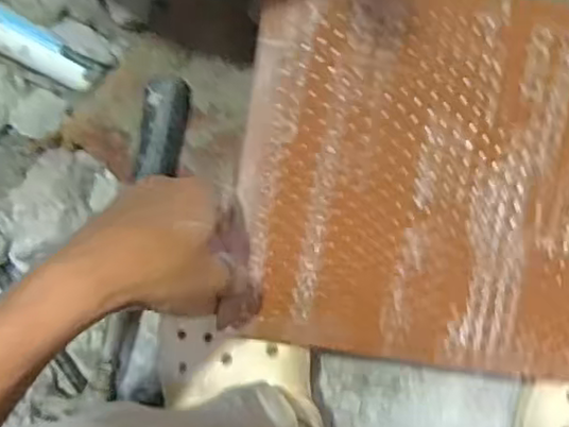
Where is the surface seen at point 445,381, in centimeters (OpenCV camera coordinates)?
(12.6, 13.1, 53.3)

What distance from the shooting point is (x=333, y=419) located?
0.552m

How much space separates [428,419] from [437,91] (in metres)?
0.254

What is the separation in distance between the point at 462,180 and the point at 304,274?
0.402ft

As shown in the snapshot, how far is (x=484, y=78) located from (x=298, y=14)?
0.415ft

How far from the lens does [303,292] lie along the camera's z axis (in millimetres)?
469

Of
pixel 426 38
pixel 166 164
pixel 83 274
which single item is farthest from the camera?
pixel 166 164

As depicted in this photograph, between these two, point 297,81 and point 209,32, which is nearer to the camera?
point 297,81

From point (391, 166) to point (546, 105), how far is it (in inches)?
4.35

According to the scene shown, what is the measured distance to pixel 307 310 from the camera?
0.471 m

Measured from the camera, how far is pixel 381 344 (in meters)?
0.473

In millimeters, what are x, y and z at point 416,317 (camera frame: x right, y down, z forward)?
(91, 70, 467)

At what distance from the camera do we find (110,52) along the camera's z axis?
552mm

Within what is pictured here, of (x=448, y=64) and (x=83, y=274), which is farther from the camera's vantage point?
(x=448, y=64)

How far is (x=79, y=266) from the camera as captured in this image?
34.9cm

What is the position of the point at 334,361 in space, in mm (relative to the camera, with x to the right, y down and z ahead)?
(41, 117, 551)

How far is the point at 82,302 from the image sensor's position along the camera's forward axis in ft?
1.111

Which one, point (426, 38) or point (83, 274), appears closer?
point (83, 274)

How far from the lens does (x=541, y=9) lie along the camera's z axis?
17.05 inches

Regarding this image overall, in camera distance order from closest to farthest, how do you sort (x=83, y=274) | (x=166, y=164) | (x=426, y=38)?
(x=83, y=274) → (x=426, y=38) → (x=166, y=164)

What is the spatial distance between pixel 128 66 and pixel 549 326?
370mm

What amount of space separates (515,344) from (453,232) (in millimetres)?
90

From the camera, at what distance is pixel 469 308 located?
461mm
